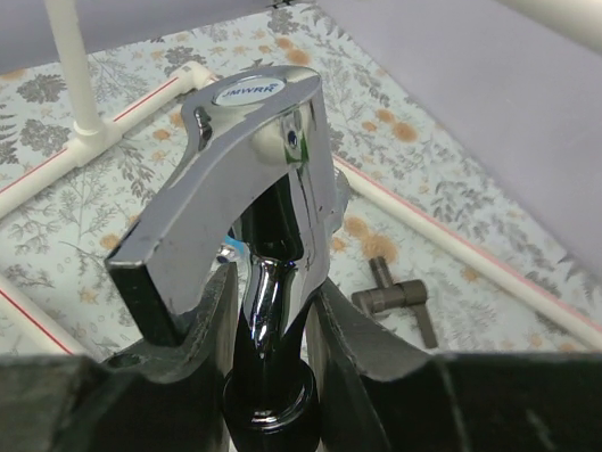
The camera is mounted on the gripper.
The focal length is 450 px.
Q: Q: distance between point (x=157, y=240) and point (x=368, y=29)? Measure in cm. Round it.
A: 77 cm
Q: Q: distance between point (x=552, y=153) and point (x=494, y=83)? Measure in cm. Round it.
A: 12 cm
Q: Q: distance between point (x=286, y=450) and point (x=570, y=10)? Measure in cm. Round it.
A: 18 cm
